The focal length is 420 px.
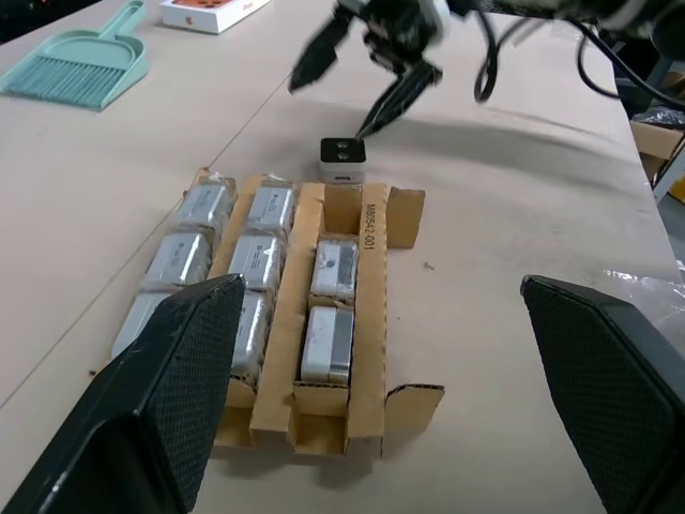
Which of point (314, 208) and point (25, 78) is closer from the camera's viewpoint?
point (314, 208)

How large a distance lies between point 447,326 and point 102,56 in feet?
1.629

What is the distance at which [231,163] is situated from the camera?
1.261ft

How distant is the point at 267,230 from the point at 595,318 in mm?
212

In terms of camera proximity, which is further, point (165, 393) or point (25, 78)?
point (25, 78)

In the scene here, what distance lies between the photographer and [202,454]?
0.241 ft

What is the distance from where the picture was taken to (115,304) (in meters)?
0.279

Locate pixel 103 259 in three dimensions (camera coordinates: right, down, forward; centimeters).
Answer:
(-17.4, 0.0, 30.5)

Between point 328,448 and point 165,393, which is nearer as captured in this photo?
point 165,393

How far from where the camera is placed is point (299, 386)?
0.658ft

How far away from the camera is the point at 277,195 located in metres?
0.283

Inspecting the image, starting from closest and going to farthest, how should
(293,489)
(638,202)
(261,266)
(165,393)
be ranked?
1. (165,393)
2. (293,489)
3. (261,266)
4. (638,202)

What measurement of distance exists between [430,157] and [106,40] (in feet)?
1.357

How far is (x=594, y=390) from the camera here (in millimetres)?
73

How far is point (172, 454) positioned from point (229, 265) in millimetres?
193

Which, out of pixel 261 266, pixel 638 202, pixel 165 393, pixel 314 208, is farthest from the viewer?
pixel 638 202

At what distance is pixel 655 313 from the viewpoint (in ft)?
0.913

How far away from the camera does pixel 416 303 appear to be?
0.922 ft

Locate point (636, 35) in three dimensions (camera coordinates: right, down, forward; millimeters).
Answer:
(217, -166, 312)

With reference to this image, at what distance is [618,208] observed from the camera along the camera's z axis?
350 millimetres

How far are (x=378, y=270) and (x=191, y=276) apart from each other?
0.357ft

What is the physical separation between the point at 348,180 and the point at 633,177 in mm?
257

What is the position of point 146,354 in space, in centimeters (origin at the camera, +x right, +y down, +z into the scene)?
(-3.0, 1.5, 6.4)
